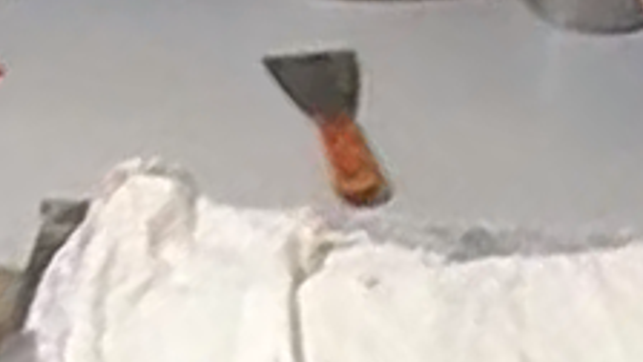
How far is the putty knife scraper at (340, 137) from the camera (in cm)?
123.0
